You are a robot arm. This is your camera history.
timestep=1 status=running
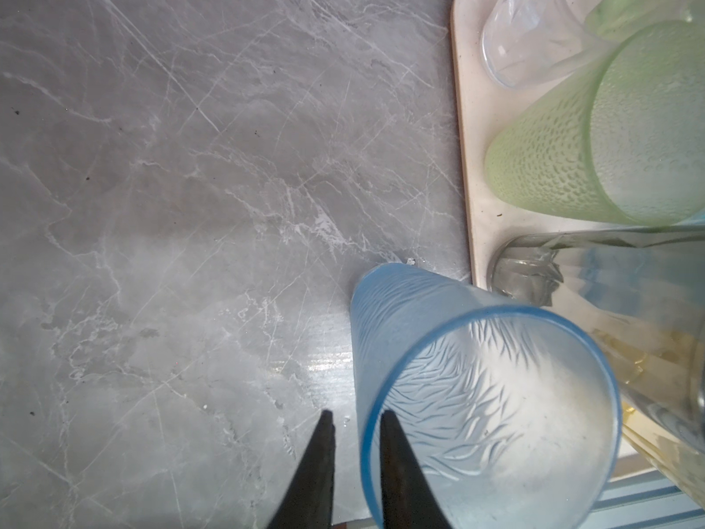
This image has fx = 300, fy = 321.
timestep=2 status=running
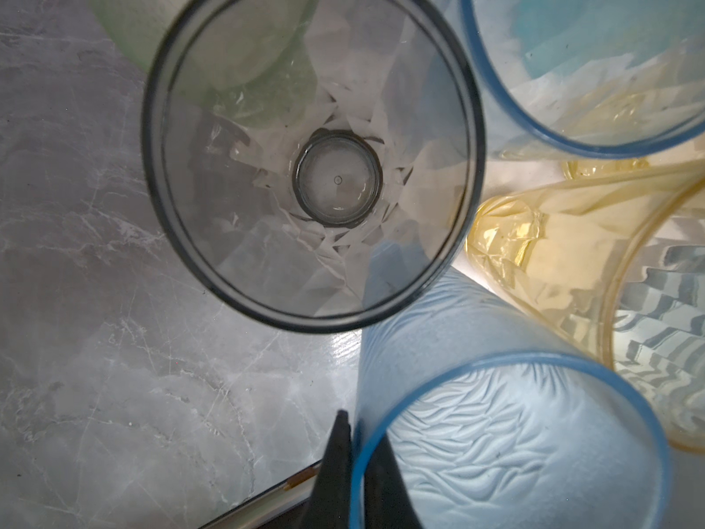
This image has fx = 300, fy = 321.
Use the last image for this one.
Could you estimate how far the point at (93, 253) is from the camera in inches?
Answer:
8.8 in
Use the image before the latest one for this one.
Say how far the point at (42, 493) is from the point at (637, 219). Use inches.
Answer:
15.8 in
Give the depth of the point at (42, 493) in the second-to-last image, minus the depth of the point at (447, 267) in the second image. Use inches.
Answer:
5.7 in
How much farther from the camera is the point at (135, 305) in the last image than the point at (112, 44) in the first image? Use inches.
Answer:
1.8 in
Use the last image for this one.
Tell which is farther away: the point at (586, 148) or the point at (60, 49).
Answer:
The point at (60, 49)
